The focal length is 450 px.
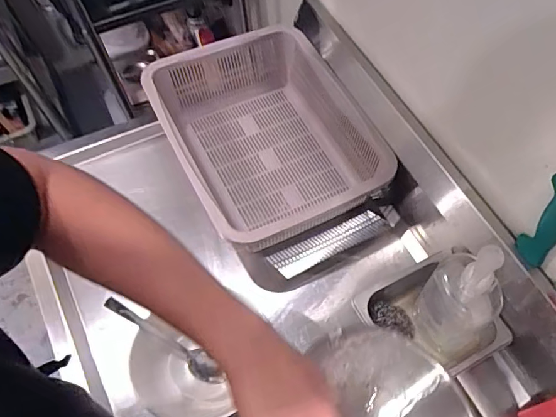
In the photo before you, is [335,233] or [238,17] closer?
[335,233]

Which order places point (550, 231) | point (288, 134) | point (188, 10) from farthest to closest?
point (188, 10) > point (288, 134) > point (550, 231)

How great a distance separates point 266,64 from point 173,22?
2.178 feet

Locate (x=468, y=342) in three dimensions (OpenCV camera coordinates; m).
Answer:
(0.270, 0.189, 0.590)

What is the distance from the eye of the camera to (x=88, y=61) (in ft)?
6.843

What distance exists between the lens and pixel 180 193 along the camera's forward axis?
1287 mm

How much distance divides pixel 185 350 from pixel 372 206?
36.8 centimetres

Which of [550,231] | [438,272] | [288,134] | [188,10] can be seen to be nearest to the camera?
[550,231]

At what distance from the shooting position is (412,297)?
25.58 inches

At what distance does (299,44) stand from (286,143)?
172 millimetres

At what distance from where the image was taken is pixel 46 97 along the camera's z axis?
5.075ft

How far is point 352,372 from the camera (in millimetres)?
510

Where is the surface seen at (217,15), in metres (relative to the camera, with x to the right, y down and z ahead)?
(-0.151, -0.513, 1.316)

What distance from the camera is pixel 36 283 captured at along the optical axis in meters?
0.617

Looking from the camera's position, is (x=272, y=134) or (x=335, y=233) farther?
(x=272, y=134)

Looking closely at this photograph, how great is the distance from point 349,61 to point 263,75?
0.180 m

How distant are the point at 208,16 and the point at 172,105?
58.6 cm

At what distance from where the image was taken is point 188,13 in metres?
1.310

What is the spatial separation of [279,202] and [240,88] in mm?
246

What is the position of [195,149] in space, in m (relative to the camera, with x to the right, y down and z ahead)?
(-0.136, -0.098, 0.819)

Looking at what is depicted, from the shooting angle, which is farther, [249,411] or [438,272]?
[438,272]

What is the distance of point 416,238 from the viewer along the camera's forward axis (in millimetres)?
720

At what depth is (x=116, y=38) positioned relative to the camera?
1.424 m
